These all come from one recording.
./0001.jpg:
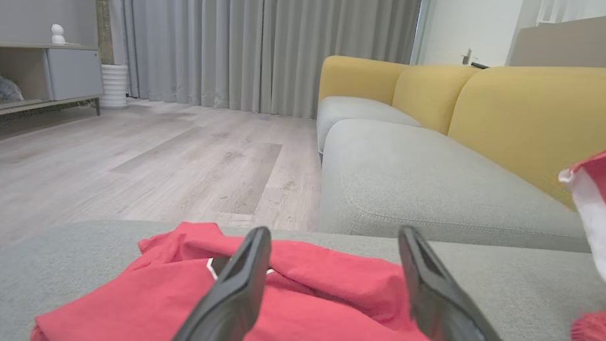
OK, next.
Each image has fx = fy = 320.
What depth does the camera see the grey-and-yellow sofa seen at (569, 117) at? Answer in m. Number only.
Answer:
0.83
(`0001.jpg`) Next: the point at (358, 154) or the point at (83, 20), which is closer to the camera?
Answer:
point at (358, 154)
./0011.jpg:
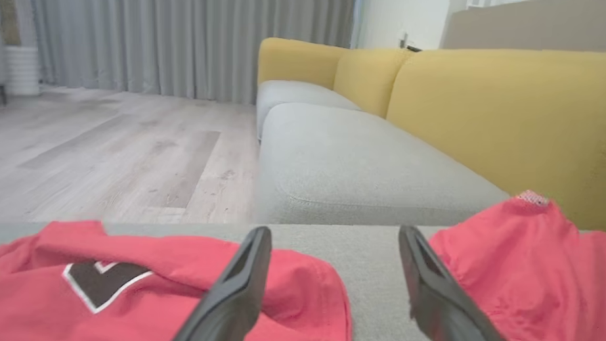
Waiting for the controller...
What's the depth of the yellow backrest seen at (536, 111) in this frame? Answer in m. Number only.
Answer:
0.74
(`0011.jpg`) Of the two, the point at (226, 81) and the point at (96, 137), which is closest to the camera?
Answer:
point at (96, 137)
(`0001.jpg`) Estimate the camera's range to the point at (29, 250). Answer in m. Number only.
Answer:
0.32
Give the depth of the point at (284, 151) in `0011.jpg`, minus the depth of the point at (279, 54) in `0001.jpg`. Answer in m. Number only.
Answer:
-2.69
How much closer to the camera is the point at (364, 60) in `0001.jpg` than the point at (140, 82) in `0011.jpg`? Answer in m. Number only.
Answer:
0.56
